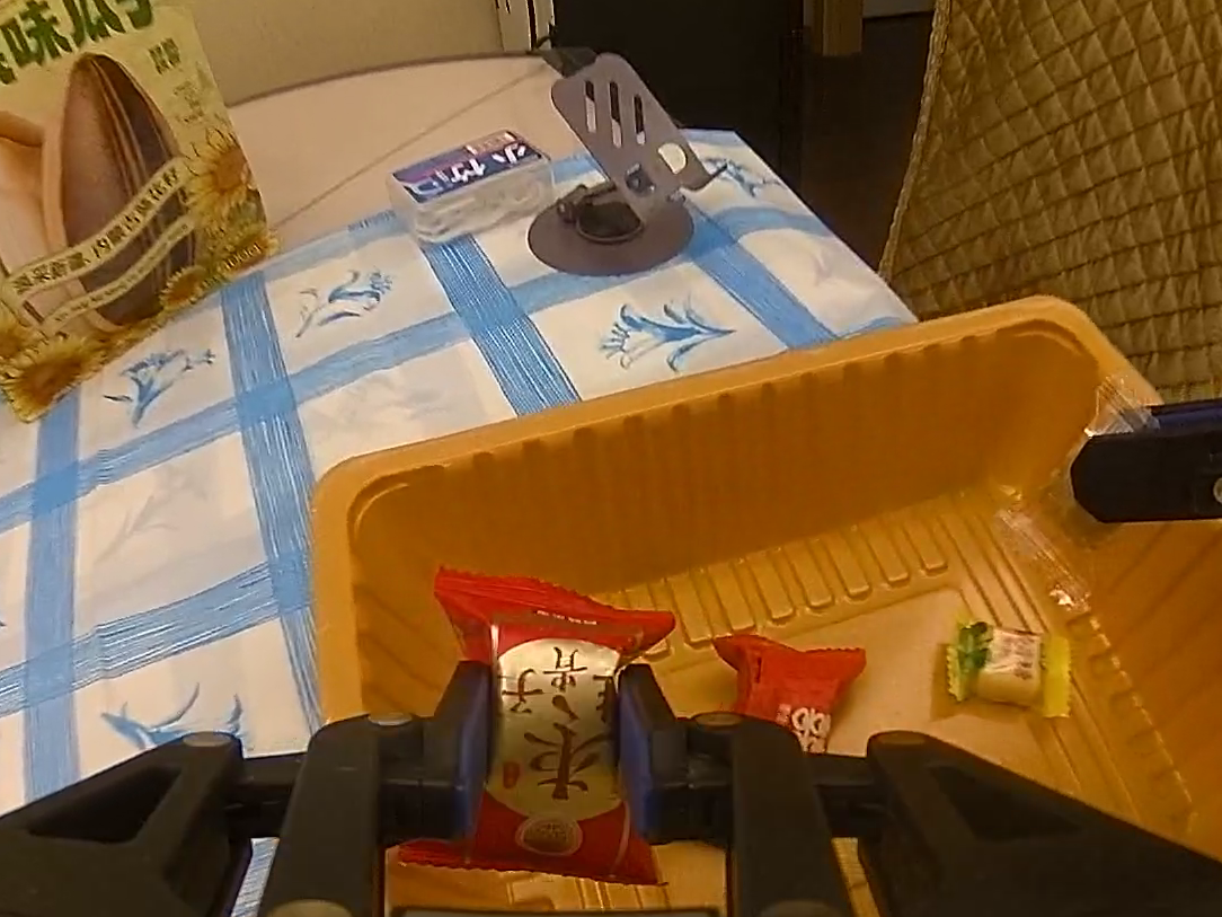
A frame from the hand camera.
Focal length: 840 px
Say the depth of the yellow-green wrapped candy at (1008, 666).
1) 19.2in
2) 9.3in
2)
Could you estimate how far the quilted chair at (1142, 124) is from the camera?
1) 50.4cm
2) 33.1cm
1)
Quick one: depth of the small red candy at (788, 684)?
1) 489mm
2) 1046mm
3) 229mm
3)
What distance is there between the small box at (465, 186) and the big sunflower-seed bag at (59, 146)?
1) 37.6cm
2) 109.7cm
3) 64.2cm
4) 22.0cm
4)
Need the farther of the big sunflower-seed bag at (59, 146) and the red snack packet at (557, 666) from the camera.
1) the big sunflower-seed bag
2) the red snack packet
1)
